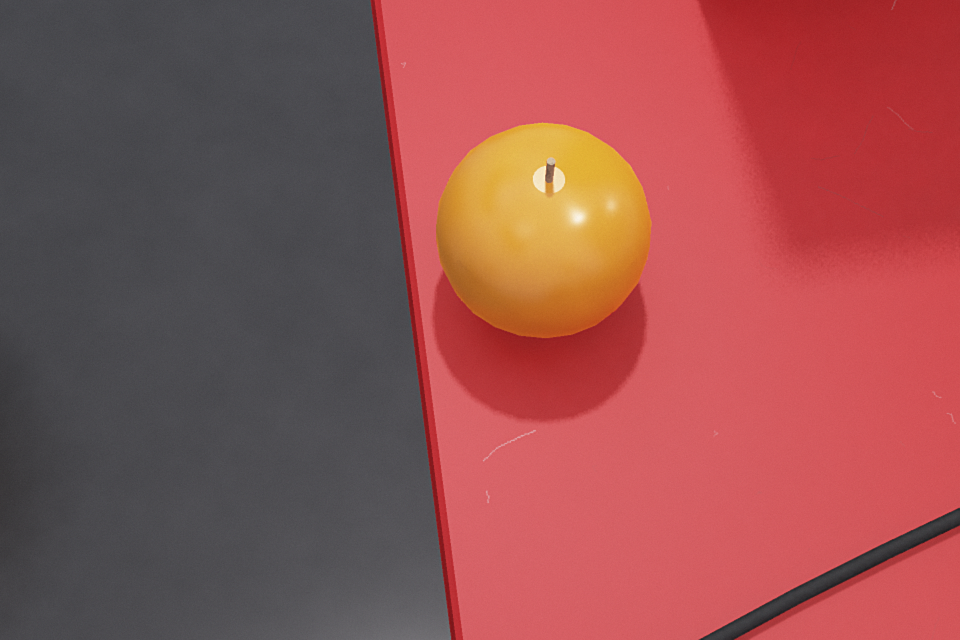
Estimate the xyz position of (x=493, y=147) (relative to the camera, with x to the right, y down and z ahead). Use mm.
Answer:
(4, -51, 608)

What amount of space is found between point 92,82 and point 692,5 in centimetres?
97.5

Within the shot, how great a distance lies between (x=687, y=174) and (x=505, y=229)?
0.326 feet

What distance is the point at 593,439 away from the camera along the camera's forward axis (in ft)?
2.051

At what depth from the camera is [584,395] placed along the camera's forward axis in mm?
632

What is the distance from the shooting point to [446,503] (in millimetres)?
614

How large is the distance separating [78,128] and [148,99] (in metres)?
0.059

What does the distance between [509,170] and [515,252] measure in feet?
0.082

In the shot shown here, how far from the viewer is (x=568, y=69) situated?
68.7cm

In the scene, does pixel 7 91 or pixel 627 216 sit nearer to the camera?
pixel 627 216

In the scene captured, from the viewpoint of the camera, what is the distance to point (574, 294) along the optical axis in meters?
0.599

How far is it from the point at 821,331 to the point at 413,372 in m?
0.860

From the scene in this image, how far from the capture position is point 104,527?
1.428m

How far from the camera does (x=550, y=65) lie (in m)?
0.687

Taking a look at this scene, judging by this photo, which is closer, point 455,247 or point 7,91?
point 455,247

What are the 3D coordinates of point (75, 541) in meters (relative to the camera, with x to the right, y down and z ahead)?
(-0.282, 0.154, 1.423)

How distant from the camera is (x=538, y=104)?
68.0 cm

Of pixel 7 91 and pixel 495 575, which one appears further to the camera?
pixel 7 91

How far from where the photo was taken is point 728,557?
1.998 feet

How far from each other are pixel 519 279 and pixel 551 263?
11mm

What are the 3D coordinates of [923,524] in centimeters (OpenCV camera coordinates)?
(13.3, 6.1, 61.2)
